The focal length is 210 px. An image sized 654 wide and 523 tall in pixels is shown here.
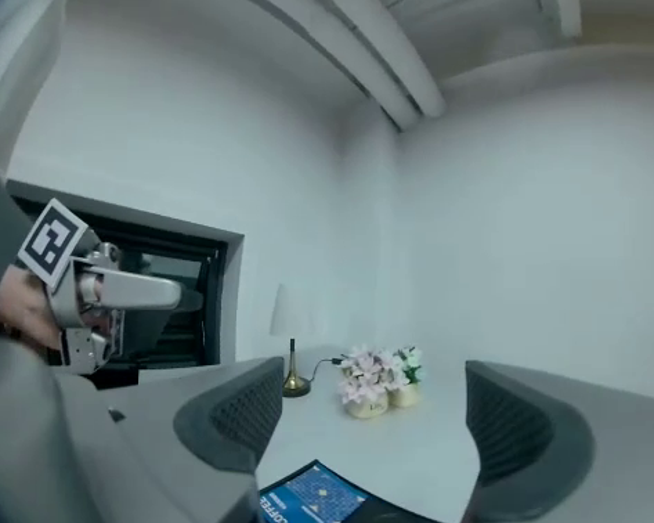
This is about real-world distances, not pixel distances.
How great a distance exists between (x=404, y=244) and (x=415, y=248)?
0.084 meters

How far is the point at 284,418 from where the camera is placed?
1.655 feet

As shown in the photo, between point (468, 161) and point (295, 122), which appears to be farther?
point (295, 122)

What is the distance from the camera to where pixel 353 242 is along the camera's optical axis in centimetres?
126.6

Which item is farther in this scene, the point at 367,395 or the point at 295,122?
the point at 295,122

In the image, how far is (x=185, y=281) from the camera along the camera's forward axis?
109.1 cm

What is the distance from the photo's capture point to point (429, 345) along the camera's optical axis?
1009 mm

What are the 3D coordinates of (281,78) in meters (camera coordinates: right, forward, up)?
(-0.360, 1.146, 1.205)

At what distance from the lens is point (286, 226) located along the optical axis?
116.9 cm

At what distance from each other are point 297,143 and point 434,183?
0.886m

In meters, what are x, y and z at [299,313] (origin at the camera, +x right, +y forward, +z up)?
(-0.090, 0.664, -0.164)

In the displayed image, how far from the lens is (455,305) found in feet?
3.046

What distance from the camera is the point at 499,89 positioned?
755mm

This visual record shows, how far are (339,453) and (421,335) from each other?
86.5 centimetres

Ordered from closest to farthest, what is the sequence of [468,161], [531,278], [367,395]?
[367,395]
[531,278]
[468,161]

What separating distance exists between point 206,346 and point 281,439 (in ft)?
2.916

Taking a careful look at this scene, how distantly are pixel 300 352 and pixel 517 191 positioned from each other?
143.0 centimetres

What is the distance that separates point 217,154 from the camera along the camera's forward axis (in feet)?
3.053

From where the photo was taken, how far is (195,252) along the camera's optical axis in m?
1.094

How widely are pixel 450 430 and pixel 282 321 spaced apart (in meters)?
0.573

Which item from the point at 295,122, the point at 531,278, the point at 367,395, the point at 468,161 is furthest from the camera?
the point at 295,122

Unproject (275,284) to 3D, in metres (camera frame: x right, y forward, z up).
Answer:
(-0.270, 1.106, -0.119)

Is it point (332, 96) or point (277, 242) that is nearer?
point (277, 242)
